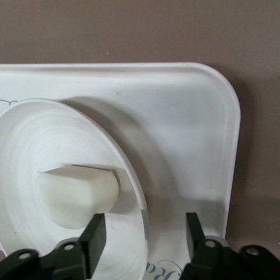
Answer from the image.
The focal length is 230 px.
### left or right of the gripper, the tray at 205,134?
right

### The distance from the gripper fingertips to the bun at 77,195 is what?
53 mm

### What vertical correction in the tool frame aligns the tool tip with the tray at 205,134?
65 mm up

